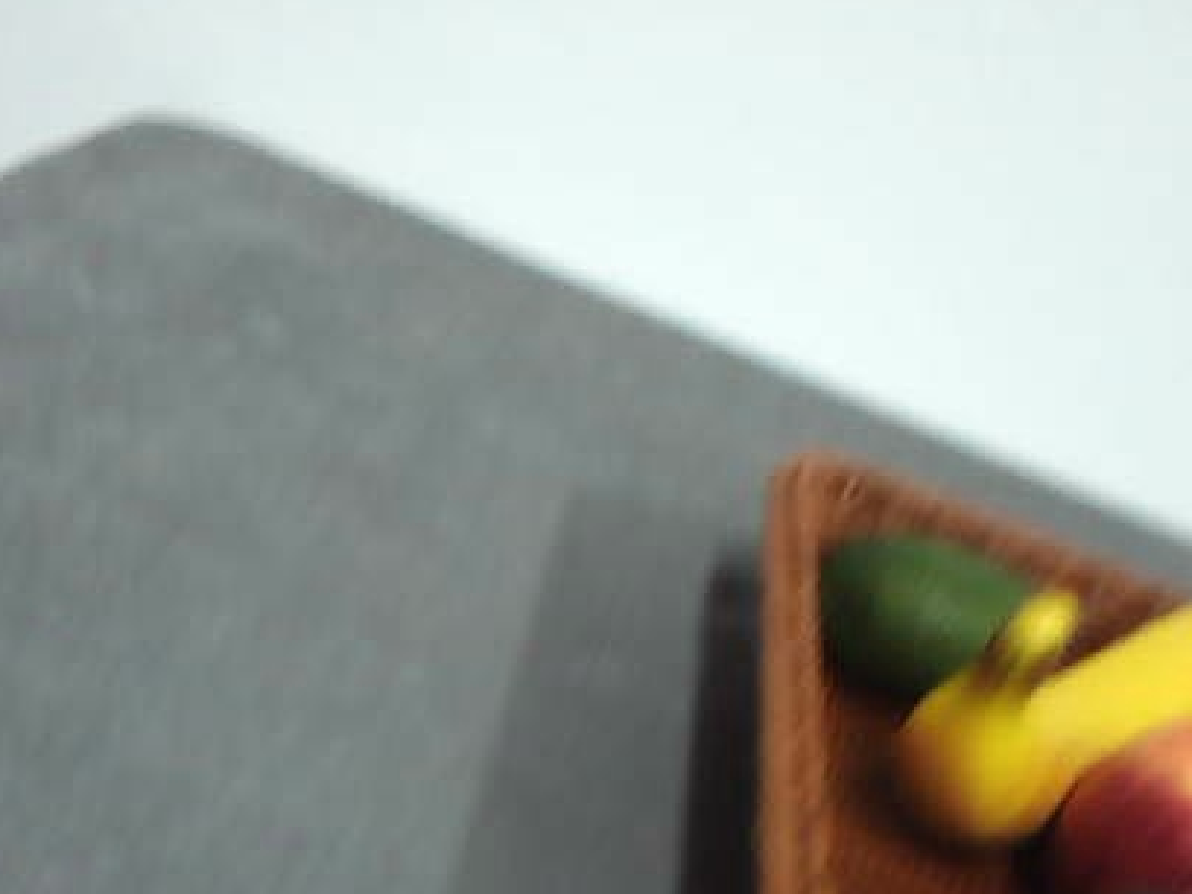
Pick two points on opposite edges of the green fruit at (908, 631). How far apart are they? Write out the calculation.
Real size ≈ 5.4 cm
Edges: (889, 689), (938, 543)
Apparent size = √((938 − 889)² + (689 − 543)²) = 154 px
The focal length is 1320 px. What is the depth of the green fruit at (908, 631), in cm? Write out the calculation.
Distance = focal length × real size ÷ apparent size = 1320 × 5.4 ÷ 154 = 46.3 cm
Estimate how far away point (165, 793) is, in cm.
31.6
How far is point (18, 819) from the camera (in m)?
0.294
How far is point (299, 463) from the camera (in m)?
0.463
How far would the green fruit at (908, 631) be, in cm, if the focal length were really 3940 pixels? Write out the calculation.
Distance = focal length × real size ÷ apparent size = 3940 × 5.4 ÷ 154 = 138.2 cm
